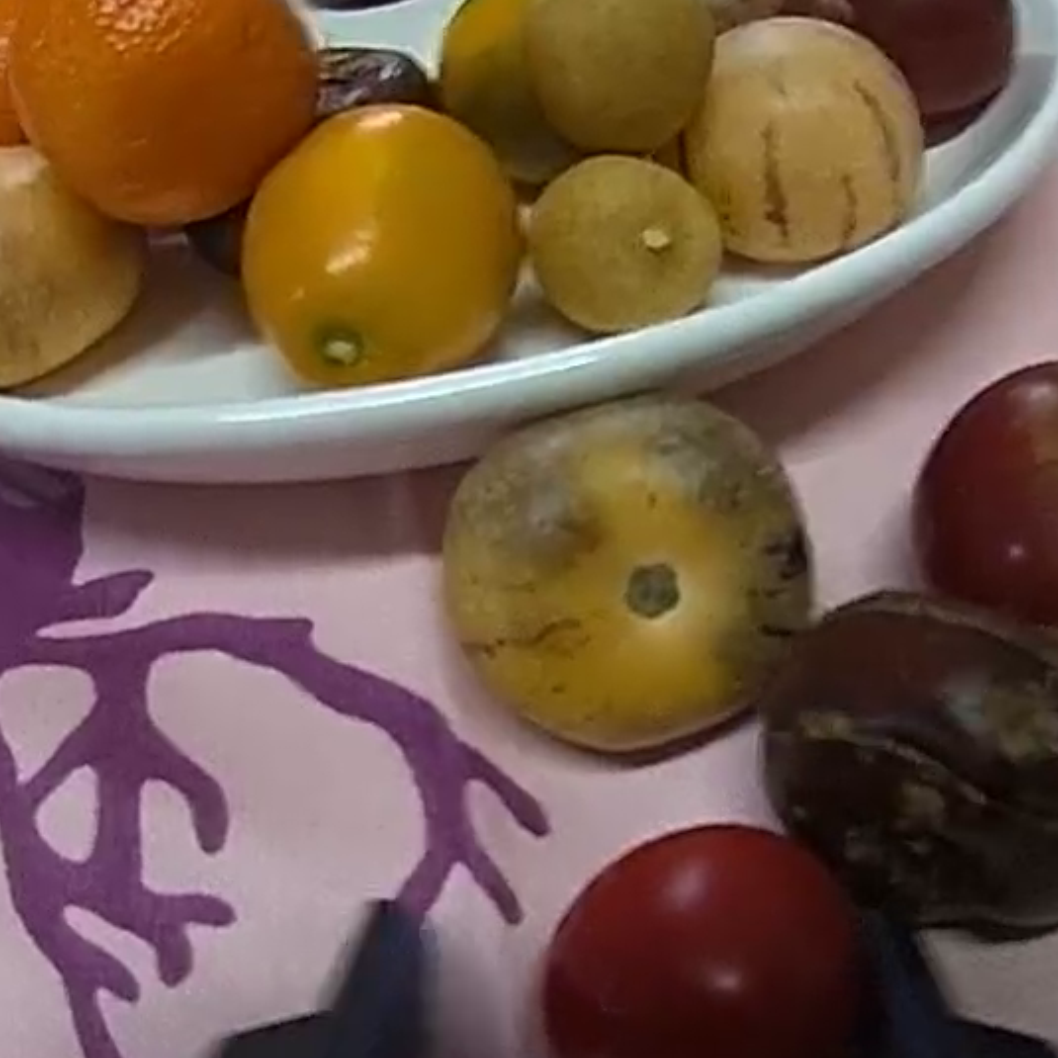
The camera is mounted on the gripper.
Input: Taking the top-left corner as the origin, which would have the minimum y pixel coordinate, the mottled yellow fruit near (625, 572) or the small red tomato near (705, 979)?
Output: the mottled yellow fruit
Input: When a scanner sweeps this picture from top to bottom, does it reach the mottled yellow fruit near (625, 572) later than the small red tomato near (705, 979)?
Output: no
